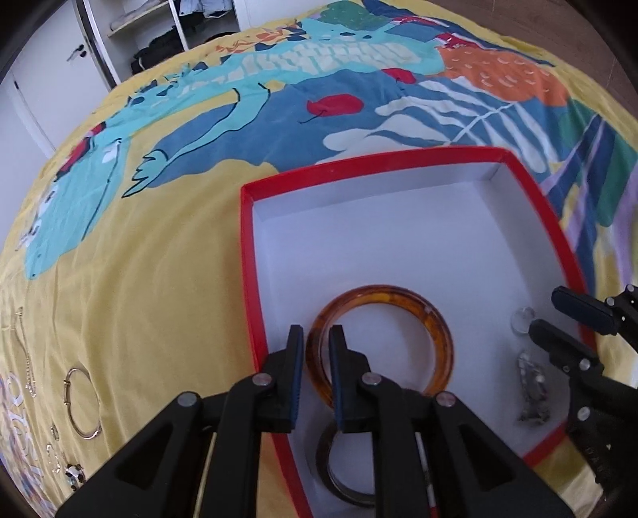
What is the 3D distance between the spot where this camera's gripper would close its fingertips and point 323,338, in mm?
10

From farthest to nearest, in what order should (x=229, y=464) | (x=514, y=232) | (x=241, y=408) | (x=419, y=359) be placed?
(x=514, y=232) > (x=419, y=359) > (x=241, y=408) > (x=229, y=464)

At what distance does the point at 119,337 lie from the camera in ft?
0.451

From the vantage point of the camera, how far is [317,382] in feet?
0.359

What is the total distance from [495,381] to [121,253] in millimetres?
300

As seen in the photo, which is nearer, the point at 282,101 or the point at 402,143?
the point at 402,143

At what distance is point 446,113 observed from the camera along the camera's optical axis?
0.208 metres

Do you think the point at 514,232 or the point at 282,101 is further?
the point at 282,101

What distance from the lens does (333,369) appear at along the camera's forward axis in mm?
87

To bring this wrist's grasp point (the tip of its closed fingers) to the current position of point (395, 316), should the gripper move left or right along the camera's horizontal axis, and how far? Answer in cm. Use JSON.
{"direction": "right", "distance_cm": 4.5}

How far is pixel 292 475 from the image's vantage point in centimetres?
8.0

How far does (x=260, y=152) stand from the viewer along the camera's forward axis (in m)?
0.192

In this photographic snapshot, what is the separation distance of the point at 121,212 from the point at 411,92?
0.359 m

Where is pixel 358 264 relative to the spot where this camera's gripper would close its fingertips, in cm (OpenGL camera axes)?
(2.5, 3.7, -1.4)

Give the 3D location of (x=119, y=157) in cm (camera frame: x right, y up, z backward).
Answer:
(-28.6, 16.1, -24.3)

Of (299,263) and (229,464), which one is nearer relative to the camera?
(229,464)

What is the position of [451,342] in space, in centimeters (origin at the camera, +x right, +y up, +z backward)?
(7.2, -3.9, -11.1)

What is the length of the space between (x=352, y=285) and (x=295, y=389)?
0.247 feet

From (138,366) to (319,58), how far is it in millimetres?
468

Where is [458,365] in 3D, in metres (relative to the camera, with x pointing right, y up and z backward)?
(0.083, -0.056, -0.116)

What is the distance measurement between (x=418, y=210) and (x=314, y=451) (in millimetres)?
163

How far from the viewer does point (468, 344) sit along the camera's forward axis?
120 mm

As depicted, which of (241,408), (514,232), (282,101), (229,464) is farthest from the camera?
(282,101)

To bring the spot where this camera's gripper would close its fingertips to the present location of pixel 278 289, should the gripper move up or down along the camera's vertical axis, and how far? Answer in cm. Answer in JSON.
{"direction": "up", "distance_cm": 2.3}

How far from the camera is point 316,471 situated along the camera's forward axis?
0.097 metres

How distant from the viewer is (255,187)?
0.435 feet

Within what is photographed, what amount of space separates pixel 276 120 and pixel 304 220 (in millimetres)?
138
